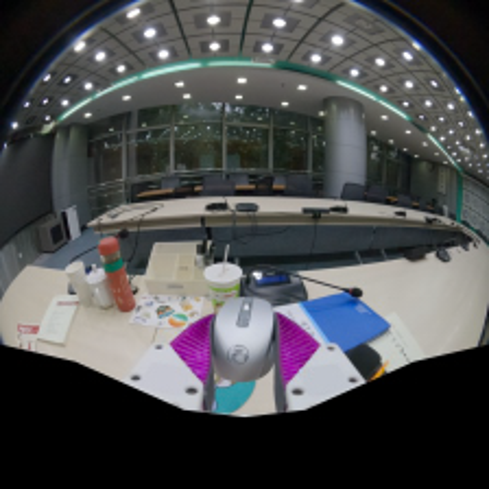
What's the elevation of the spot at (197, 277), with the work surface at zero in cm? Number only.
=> 5.5
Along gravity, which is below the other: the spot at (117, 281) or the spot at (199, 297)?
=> spot at (199, 297)
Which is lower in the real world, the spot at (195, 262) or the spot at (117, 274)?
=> spot at (195, 262)
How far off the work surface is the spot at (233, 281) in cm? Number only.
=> 13.0
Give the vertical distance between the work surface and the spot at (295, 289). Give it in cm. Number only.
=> 3.7
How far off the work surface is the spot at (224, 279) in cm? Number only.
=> 13.5
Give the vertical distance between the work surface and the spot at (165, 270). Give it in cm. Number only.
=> 6.7
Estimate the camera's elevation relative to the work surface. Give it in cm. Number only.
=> 37.8
